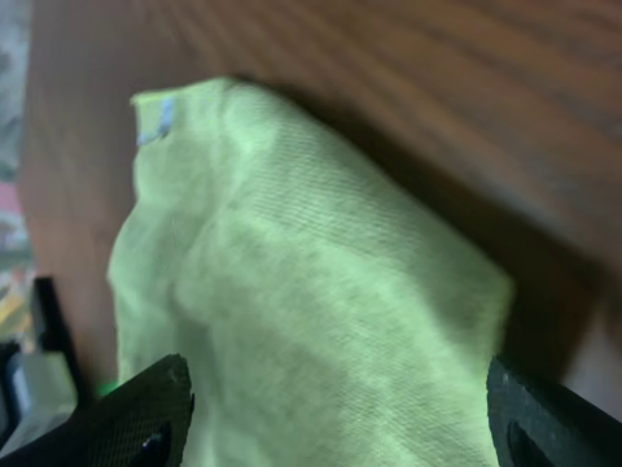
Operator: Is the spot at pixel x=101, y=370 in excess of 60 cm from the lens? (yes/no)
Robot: No
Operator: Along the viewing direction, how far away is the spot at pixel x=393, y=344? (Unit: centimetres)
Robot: I'd say 14.2 cm.
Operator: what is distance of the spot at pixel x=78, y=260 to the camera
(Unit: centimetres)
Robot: 48.8 cm or so.
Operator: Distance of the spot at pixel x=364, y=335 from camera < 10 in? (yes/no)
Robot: Yes
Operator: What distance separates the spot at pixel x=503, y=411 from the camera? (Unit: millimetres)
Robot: It's roughly 85 mm from the lens.
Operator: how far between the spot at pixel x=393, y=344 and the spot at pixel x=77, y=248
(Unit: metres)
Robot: Approximately 0.458 m.
